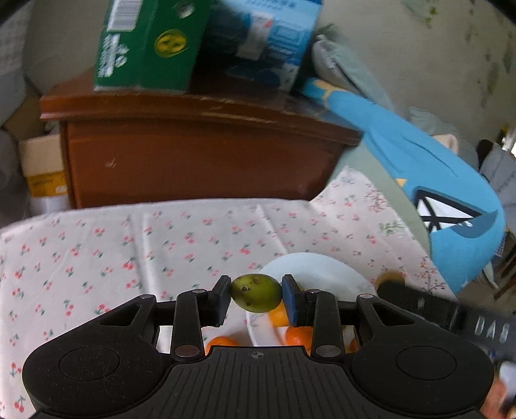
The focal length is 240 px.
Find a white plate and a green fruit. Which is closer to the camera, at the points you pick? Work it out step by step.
White plate: pixel (323, 272), depth ≈ 32.5 cm
Green fruit: pixel (257, 293), depth ≈ 14.4 cm
Comparison: 14.4 < 32.5
Closer to the camera: green fruit
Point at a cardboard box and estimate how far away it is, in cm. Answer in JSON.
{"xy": [149, 40], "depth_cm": 17.7}
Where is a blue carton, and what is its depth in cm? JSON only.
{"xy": [264, 35], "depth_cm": 39.7}
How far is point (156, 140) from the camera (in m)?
0.270
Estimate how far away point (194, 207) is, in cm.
34.8
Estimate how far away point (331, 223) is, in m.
0.429
